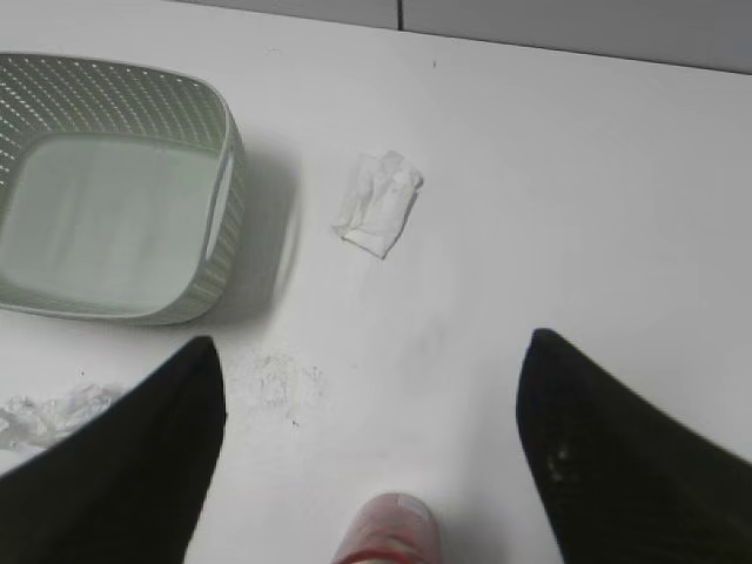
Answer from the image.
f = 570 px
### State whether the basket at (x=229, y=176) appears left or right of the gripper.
left

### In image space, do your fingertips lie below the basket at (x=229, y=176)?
yes

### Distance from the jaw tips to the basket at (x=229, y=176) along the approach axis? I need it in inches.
8.7

